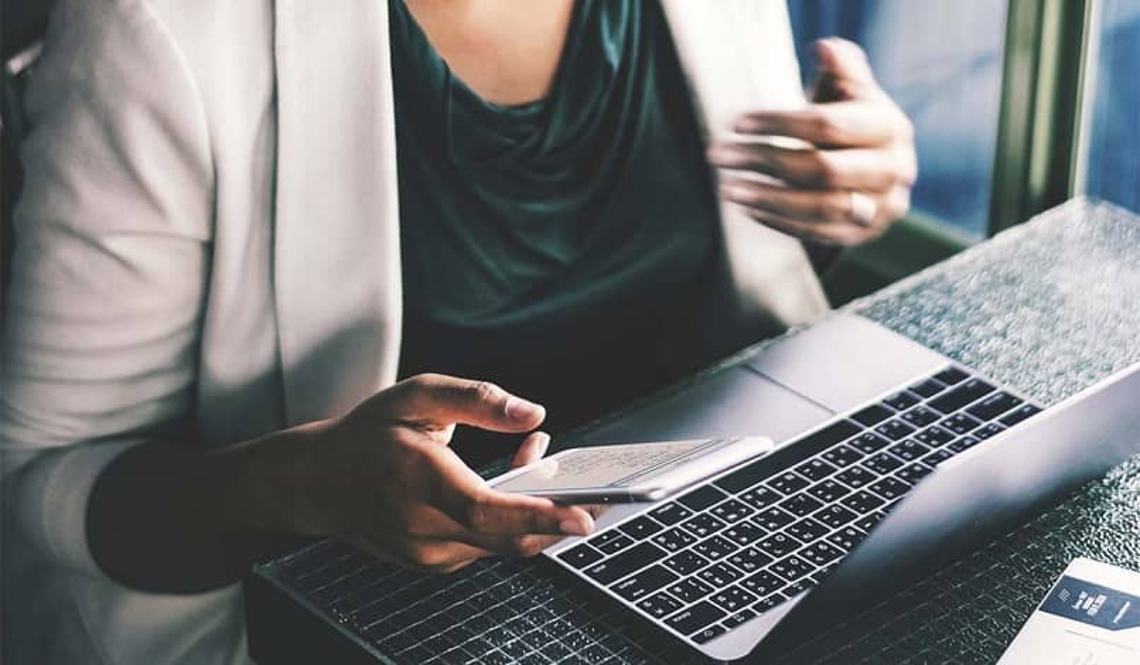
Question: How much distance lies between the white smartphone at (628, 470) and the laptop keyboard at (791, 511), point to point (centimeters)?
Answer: 13.7 cm

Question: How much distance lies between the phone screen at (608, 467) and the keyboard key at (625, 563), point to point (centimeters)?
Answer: 6.9 cm

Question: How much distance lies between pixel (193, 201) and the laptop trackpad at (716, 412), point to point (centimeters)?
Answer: 29.3 cm

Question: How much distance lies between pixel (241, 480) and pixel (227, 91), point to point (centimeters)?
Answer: 19.7 cm

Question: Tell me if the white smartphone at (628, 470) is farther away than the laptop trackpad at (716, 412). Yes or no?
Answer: no

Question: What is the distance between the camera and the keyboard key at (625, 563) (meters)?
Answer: 1.164 m

